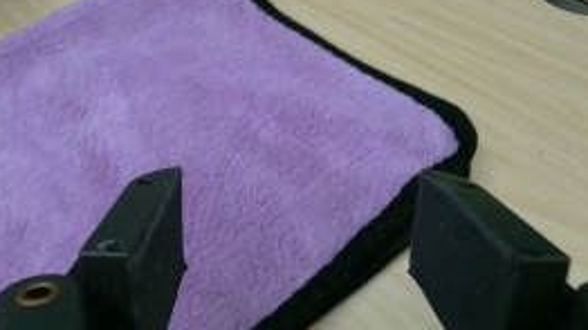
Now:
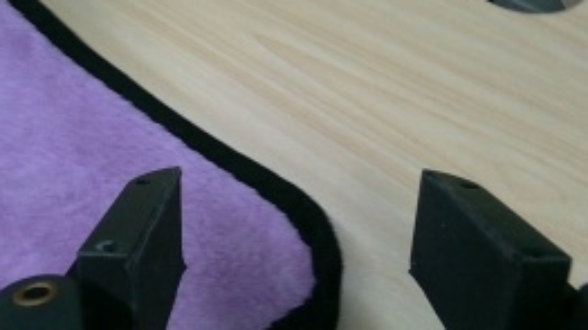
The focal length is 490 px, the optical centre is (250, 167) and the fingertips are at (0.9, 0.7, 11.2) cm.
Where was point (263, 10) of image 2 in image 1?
[392, 1]
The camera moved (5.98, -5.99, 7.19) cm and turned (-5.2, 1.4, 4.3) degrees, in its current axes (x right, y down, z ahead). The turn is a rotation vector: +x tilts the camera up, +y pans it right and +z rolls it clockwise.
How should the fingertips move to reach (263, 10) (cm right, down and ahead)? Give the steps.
In image 1: (392, 1)
Lens distortion: small
Corrected for the turn = (392, 1) rotated by (5.2, -1.4, -4.3) degrees = (369, -59)
Disparity in x = 369 − 263 = 106 px
Pixels from centre = 369 − 250 = 119 px
Depth = (focal length × move right − pixels from centre × move ahead) / disparity = (490 × 5.98 − 119 × 7.19) / 106 = (2930.2 − 855.61) / 106 = 2074.59 / 106 = 19.6 cm
Right of the camera = (x − centre x) × depth / focal length = (263 − 250) × 19.6 / 490 = 0.5 cm
Down from the camera = (y − centre y) × depth / focal length = (10 − 167) × 19.6 / 490 = -6.3 cm
From the fingertips = (right, down, depth) − fingertips = (0.5, -6.3, 19.6) − (0.9, 0.7, 11.2) = (-0.4, -7.0, 8.4) cm
Would closing now pinch that exact spot? no
